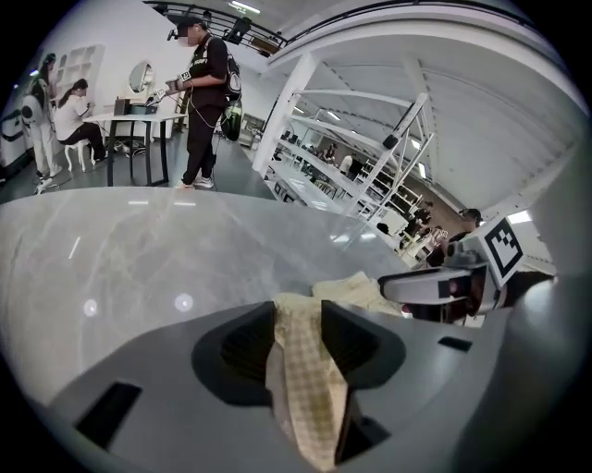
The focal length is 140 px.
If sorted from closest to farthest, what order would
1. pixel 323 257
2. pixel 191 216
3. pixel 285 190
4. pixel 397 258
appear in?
pixel 191 216
pixel 323 257
pixel 397 258
pixel 285 190

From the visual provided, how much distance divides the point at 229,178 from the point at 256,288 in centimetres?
219.1

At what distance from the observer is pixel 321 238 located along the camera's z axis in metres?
0.268

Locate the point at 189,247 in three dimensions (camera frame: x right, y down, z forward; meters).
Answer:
(-0.122, 0.013, 0.135)

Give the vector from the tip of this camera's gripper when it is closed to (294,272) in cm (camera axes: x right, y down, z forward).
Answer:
(-1.1, -0.5, 7.0)

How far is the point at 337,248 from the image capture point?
265mm

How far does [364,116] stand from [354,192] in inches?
50.78

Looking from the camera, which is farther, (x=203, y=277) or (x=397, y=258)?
(x=397, y=258)

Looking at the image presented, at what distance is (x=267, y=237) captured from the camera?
0.205 metres

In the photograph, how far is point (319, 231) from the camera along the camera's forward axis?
0.934 ft

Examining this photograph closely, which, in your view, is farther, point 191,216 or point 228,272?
point 191,216

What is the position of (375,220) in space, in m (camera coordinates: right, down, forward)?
(1.083, -0.212, 1.776)

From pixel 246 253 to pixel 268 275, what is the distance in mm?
40

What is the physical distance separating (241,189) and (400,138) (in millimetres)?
1818

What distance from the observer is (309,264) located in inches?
7.94

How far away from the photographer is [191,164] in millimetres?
1046

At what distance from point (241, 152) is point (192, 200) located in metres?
3.941

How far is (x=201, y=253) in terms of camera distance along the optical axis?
0.138 meters

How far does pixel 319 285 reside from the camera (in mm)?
167

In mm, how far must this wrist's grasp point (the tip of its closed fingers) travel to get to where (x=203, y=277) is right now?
102

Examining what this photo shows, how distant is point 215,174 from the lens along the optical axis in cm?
179.8

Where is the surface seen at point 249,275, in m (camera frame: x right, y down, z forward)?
(-0.053, 0.045, 0.148)

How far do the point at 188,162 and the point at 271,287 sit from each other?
1528 mm

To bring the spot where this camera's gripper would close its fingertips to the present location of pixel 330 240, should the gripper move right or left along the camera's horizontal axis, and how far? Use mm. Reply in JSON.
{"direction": "right", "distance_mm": 61}

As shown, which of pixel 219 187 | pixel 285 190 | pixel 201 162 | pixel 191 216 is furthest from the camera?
pixel 285 190

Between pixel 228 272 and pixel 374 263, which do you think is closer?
pixel 228 272
